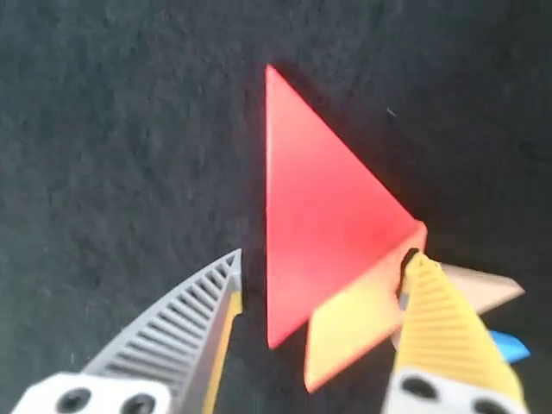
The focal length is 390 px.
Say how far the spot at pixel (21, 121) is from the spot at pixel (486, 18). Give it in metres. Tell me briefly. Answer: From the spot at pixel (21, 121) to the spot at pixel (486, 18) it is 0.158 m.
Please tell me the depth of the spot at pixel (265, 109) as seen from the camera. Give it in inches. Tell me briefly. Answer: From the viewpoint of this photo, the spot at pixel (265, 109) is 5.2 in away.
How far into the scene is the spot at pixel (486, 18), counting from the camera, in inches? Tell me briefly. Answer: The distance from the camera to the spot at pixel (486, 18) is 4.9 in.
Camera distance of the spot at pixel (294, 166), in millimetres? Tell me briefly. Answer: The range from the camera to the spot at pixel (294, 166) is 130 mm.
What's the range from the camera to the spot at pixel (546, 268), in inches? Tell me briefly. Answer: The spot at pixel (546, 268) is at a depth of 5.8 in.
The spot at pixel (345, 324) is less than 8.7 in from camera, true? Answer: Yes
